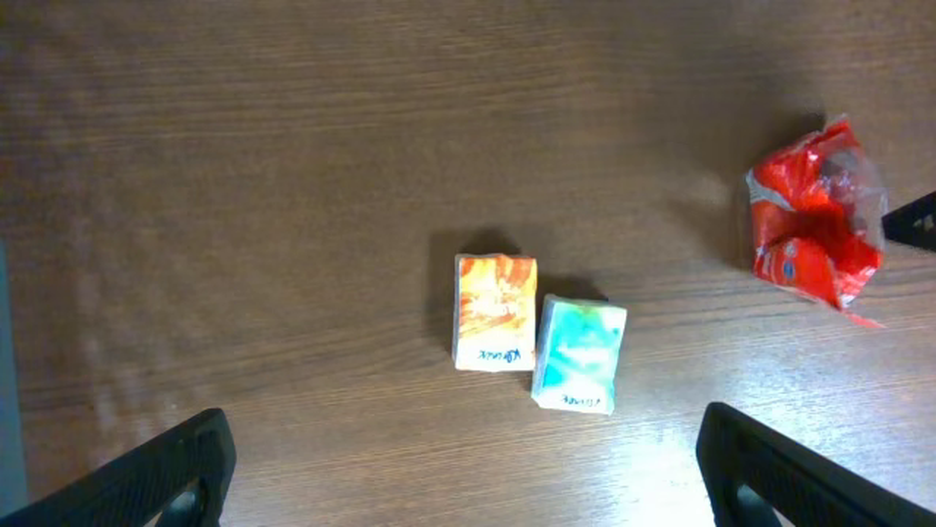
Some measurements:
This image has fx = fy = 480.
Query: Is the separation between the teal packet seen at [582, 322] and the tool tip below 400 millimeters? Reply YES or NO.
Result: YES
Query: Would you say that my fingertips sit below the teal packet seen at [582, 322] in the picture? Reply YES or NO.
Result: YES.
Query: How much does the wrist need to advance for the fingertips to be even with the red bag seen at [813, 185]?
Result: Roughly 0.23 meters ahead of the tips.
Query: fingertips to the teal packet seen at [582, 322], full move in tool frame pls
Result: The gripper should go 0.07 meters to the right, 0.10 meters down and 0.19 meters forward.
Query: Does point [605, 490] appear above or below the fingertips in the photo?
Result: In the photo, point [605, 490] is below the fingertips.
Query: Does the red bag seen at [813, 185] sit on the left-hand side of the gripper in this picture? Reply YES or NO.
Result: NO
